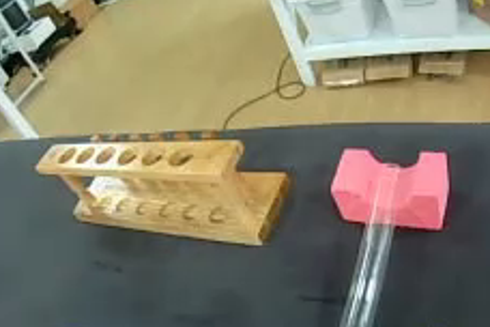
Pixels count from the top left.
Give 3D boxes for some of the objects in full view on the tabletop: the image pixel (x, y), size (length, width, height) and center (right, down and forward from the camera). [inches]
1. pink foam block: [420, 190], [3.2, 1.7, 1.6], [4.3, 0.9, 12.7] in

